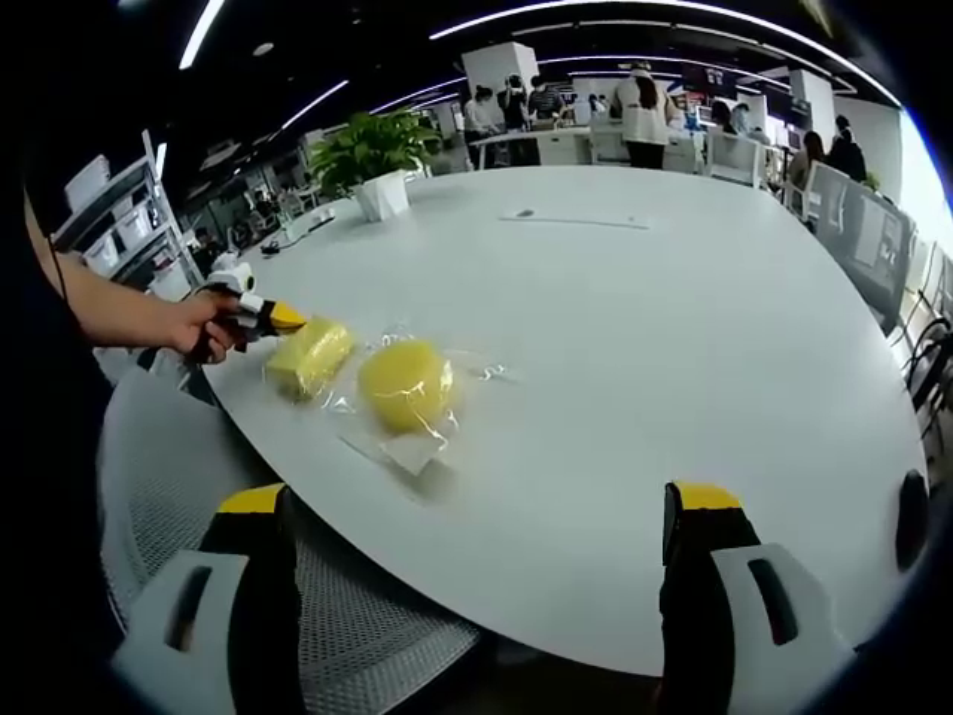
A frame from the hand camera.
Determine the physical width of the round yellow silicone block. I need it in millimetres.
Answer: It measures about 72 millimetres.
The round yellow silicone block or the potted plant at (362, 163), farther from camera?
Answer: It's the potted plant.
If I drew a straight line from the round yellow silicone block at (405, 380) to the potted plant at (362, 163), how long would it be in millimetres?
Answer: Straight line: 691 millimetres.
